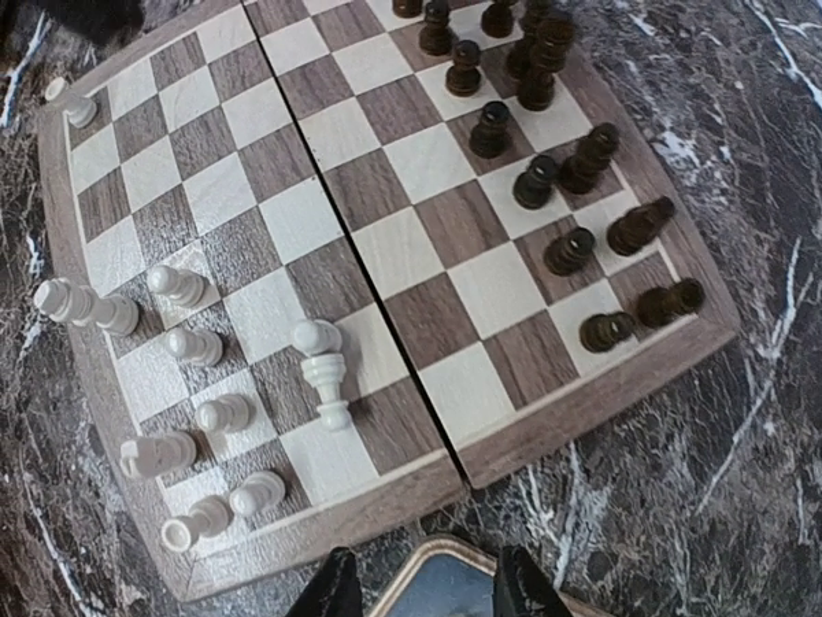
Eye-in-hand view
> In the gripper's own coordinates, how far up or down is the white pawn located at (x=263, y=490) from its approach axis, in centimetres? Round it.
Move the gripper 4 cm down.
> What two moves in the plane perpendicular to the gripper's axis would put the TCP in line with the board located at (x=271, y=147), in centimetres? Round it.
You'd move 7 cm to the left and 8 cm up.
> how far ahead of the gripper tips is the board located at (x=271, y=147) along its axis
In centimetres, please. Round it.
Around 14 cm forward.
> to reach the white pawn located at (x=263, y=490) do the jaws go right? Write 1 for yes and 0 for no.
0
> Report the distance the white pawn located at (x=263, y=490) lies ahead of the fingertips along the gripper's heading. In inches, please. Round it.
Roughly 2 in ahead of the tips.
